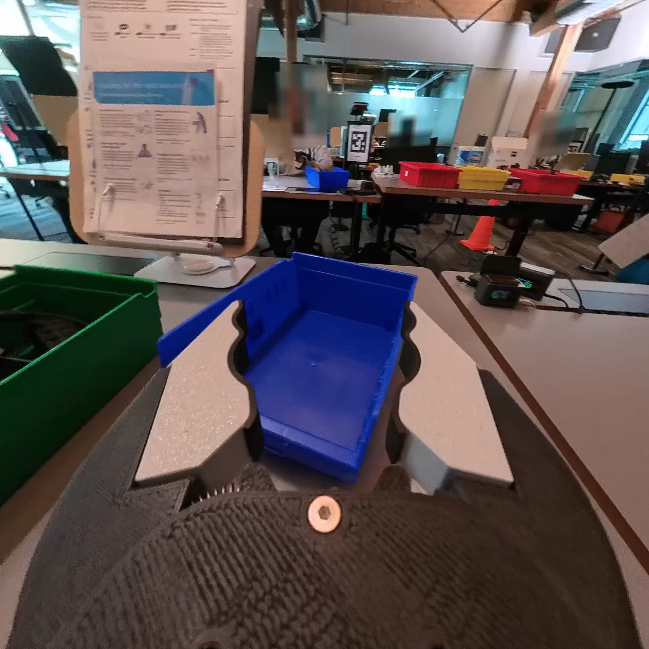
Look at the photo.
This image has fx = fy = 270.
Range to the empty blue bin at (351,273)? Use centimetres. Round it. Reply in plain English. It's roughly 45cm from the lens.
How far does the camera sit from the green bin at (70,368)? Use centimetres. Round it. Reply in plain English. The depth is 26cm.
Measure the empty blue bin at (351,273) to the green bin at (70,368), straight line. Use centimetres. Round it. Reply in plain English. approx 37cm
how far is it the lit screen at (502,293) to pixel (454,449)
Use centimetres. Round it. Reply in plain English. Just about 60cm.
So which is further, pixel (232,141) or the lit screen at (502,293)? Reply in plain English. That would be the lit screen at (502,293).
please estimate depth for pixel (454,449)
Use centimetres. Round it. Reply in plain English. That's 6cm.
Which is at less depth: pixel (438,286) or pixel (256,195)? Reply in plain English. It's pixel (256,195).
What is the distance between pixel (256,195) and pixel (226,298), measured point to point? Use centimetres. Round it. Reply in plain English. roughly 24cm
